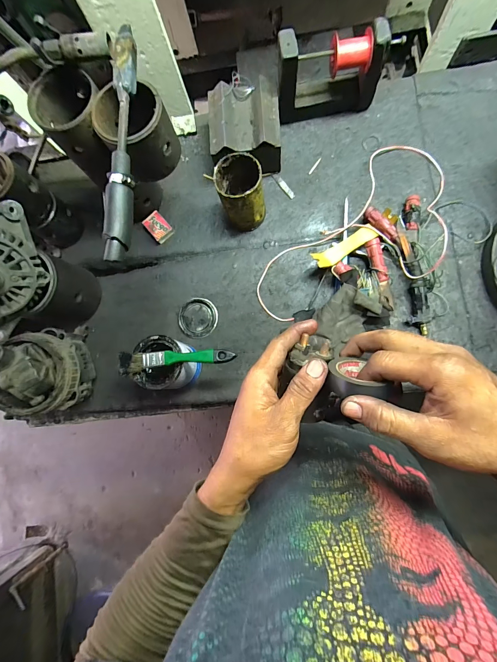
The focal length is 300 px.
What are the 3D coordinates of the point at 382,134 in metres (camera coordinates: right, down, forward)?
(0.252, -0.368, 0.568)

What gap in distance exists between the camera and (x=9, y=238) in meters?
0.415

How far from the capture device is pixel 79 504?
4.721 feet

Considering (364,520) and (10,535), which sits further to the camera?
(10,535)

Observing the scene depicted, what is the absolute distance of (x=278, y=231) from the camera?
56.7 centimetres

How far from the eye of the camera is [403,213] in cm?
53.7

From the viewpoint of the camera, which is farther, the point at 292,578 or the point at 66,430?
the point at 66,430

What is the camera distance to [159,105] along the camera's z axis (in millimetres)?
363

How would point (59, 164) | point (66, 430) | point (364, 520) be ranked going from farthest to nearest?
point (66, 430)
point (59, 164)
point (364, 520)

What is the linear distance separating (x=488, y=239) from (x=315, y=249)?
283mm

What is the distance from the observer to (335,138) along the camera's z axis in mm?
577

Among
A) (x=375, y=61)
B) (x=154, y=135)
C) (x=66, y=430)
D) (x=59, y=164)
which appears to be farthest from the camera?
(x=66, y=430)

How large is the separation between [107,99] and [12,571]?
5.499 ft

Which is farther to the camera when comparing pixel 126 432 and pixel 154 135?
pixel 126 432

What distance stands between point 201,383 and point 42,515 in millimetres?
1470

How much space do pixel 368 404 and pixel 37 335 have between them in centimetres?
51.8

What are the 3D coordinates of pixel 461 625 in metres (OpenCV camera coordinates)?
(0.122, 0.168, 0.173)

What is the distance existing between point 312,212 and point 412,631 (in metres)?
0.556

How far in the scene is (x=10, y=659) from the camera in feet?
3.670

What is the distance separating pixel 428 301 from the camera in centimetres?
51.8

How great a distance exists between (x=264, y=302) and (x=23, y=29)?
75.84 inches

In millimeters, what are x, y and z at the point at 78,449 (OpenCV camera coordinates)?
(-796, 554, 1416)

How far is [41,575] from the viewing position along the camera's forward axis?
1.311 m
